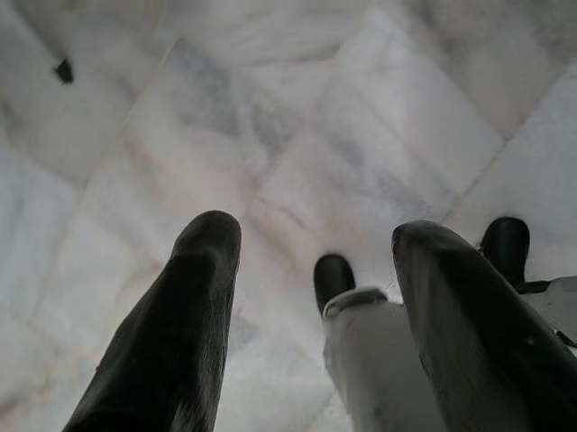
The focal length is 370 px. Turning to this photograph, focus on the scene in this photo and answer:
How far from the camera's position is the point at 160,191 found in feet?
2.121

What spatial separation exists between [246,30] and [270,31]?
4.0 cm

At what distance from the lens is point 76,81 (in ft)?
2.126

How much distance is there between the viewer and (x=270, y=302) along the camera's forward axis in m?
0.641

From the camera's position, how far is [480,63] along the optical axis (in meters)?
0.596

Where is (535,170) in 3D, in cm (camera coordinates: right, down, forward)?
(39.6, -7.4, 60.1)

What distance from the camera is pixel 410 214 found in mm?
619

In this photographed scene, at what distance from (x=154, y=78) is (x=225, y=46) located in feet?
0.445

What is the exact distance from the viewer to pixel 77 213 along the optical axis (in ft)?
2.173

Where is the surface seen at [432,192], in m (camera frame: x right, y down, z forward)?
(0.231, -0.039, 0.614)

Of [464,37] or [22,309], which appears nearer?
[464,37]

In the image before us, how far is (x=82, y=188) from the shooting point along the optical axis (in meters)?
0.658

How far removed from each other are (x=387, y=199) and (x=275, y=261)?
0.713 feet

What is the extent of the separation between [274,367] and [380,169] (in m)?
0.389

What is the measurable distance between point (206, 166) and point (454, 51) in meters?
0.454

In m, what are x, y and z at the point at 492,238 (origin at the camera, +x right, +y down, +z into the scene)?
(0.325, 0.037, 0.601)

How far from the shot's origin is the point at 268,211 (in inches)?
24.97

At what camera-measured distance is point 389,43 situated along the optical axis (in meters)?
0.605

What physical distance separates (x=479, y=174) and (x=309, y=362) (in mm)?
429
